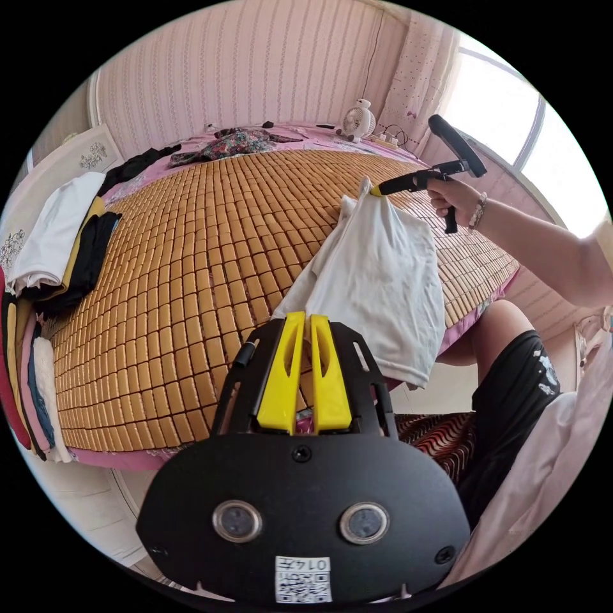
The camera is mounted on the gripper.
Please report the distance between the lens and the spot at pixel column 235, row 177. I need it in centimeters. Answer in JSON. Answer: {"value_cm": 46.3}
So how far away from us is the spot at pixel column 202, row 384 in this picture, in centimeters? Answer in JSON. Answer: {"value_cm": 20.6}
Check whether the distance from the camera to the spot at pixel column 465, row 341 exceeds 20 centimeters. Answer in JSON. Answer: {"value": true}
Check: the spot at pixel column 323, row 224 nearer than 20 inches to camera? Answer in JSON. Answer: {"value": true}
